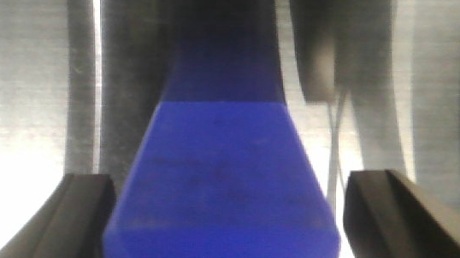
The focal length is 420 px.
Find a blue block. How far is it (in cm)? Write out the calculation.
Pixel: (221, 221)
Opposite edges: (118, 202), (326, 202)
Apparent size = 326 - 118 = 208 px
Real size ≈ 4.0 cm
Depth = focal length × real size / apparent size = 420 × 4.0 / 208 = 8.1 cm
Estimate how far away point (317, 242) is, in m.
0.074
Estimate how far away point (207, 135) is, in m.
0.107
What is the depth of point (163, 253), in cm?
7.4
